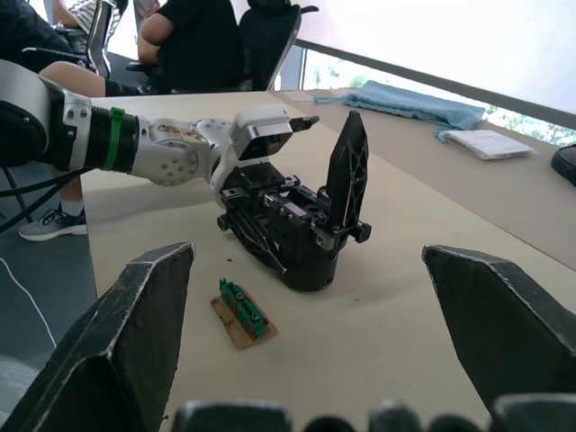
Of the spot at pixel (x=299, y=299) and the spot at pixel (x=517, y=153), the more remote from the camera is the spot at pixel (x=517, y=153).
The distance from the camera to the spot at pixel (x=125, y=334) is 61 millimetres.
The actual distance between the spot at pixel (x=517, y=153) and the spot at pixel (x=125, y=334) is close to 677 millimetres.
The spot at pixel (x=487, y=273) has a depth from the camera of 76 millimetres.
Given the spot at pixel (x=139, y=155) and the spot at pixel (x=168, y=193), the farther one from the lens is the spot at pixel (x=168, y=193).
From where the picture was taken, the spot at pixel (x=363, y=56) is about 1259 millimetres away.
